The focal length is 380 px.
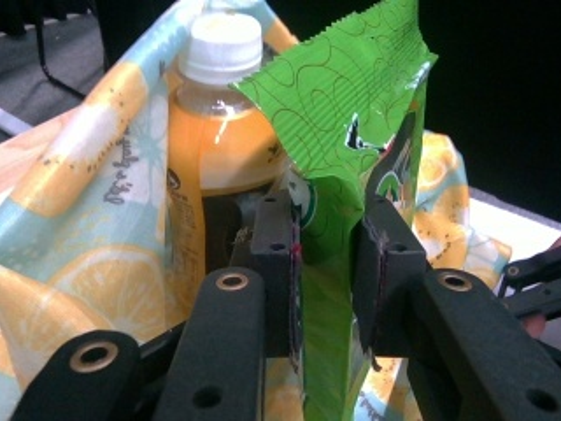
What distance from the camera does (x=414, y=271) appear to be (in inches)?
3.02

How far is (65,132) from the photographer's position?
92 millimetres

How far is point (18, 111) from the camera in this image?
1379 mm

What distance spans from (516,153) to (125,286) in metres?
1.161

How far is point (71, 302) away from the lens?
0.079 meters

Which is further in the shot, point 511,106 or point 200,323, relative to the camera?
point 511,106

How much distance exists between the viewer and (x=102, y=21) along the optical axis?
1148 millimetres

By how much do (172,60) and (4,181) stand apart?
0.941 ft

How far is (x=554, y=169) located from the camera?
39.36 inches

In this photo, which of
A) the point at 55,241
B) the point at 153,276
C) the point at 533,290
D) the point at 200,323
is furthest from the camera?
the point at 533,290

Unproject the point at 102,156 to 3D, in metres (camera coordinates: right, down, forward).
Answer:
(-0.047, -0.014, 0.101)

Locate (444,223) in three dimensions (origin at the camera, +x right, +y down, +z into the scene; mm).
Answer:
(93, 8, 214)

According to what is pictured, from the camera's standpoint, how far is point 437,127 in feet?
3.607

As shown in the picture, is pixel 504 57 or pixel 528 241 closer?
pixel 528 241

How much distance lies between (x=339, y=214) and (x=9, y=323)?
7.2 centimetres

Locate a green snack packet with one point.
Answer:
(335,106)

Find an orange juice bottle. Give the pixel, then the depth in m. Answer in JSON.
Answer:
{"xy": [207, 132], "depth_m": 0.139}

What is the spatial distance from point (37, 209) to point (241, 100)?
0.265 ft

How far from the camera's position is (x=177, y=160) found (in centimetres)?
13.9
